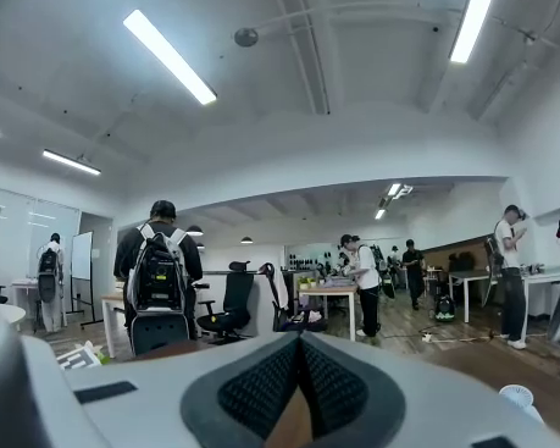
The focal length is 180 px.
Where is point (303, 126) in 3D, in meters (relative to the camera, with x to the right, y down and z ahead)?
(0.337, -1.550, 2.752)

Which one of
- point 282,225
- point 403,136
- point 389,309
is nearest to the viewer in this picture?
point 403,136

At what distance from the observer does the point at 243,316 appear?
6.804 ft

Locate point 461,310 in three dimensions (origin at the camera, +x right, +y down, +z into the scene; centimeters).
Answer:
(342.6, 158.8, 227.1)

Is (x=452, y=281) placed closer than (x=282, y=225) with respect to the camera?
Yes

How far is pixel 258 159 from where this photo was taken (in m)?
2.917

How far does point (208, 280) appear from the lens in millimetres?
2645

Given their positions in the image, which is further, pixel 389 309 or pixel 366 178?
pixel 389 309

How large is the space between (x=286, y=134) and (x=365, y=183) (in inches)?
57.36

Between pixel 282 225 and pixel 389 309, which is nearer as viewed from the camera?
pixel 389 309

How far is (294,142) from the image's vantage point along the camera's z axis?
9.020ft

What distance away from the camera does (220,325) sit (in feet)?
6.193

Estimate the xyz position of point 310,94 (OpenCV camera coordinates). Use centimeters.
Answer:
(39.0, -186.1, 235.7)

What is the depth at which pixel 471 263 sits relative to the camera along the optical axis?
2.745 metres

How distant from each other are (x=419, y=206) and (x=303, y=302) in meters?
4.531

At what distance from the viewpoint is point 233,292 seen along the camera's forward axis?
2.347m

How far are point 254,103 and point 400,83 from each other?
2.217 meters

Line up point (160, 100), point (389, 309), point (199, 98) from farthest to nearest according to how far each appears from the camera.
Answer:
1. point (389, 309)
2. point (160, 100)
3. point (199, 98)

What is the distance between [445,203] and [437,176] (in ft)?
9.184

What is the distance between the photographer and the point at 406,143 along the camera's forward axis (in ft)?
7.074

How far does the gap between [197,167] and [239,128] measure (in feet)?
3.517

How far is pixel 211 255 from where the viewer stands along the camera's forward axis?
5912 millimetres

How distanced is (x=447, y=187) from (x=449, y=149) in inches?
95.57
